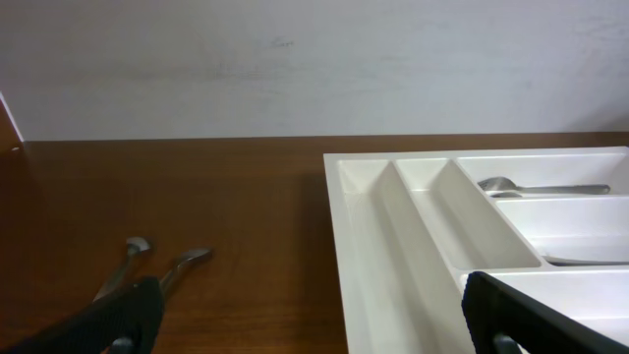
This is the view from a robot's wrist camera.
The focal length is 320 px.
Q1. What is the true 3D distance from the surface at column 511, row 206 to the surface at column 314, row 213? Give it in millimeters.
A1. My estimate is 227mm.

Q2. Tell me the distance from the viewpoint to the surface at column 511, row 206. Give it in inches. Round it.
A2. It's roughly 14in from the lens.

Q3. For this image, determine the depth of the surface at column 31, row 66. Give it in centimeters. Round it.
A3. Close to 55cm.

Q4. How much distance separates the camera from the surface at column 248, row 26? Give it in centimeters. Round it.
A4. Somewhere near 53cm.

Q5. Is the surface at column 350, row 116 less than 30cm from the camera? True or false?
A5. false

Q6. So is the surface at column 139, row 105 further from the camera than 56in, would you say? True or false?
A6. false

